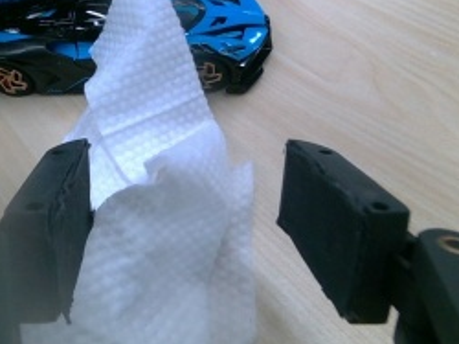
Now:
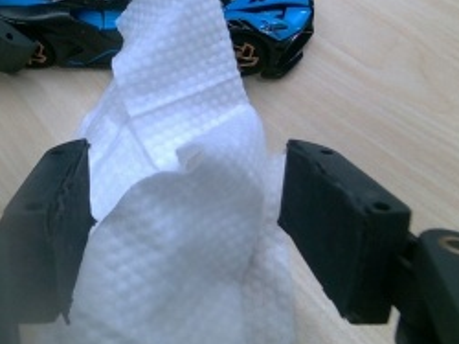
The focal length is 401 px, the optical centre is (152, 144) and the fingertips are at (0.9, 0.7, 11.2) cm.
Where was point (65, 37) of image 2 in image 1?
[42, 68]
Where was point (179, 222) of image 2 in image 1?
[149, 229]
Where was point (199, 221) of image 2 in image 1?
[166, 228]
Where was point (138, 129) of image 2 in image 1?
[110, 147]
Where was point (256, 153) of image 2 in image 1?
[217, 163]
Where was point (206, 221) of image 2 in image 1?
[173, 228]
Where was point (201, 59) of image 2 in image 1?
[166, 81]
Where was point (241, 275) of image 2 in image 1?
[207, 276]
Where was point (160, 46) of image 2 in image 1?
[128, 71]
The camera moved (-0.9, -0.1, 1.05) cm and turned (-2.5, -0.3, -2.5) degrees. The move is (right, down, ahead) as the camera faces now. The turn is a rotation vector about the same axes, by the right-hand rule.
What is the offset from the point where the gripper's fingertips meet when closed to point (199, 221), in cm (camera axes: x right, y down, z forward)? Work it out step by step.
Same point in image 1: (166, 228)
Lens distortion: small
Without the rotation = (166, 228) rotated by (2.5, 0.3, 2.5) degrees = (165, 210)
Parallax in x = 165 - 199 = -34 px
Pixels from centre = 165 - 152 = 13 px
Depth = (focal length · move right - pixels from centre · move ahead) / parallax = (401 · (-0.9) - 13 · 1.05) / (-34) = (-360.9 - 13.65) / (-34) = -374.55 / (-34) = 11.0 cm
Right of the camera = (x - centre x) · depth / focal length = (199 - 152) · 11.0 / 401 = 1.3 cm
Down from the camera = (y - centre y) · depth / focal length = (221 - 144) · 11.0 / 401 = 2.1 cm
From the fingertips = (right, down, depth) - fingertips = (1.3, 2.1, 11.0) - (0.9, 0.7, 11.2) = (0.4, 1.4, -0.2) cm
Between the fingers? maybe
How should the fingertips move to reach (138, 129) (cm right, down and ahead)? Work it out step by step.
Same point in image 1: (110, 147)
Lens distortion: small
Without the rotation = (110, 147) rotated by (2.5, 0.3, 2.5) degrees = (112, 128)
Parallax in x = 112 - 138 = -26 px
Pixels from centre = 112 - 152 = -40 px
Depth = (focal length · move right - pixels from centre · move ahead) / parallax = (401 · (-0.9) - (-40) · 1.05) / (-26) = (-360.9 - (-42)) / (-26) = -318.9 / (-26) = 12.3 cm
Right of the camera = (x - centre x) · depth / focal length = (138 - 152) · 12.3 / 401 = -0.4 cm
Down from the camera = (y - centre y) · depth / focal length = (129 - 144) · 12.3 / 401 = -0.5 cm
From the fingertips = (right, down, depth) - fingertips = (-0.4, -0.5, 12.3) - (0.9, 0.7, 11.2) = (-1.3, -1.2, 1.1) cm
Between the fingers? maybe
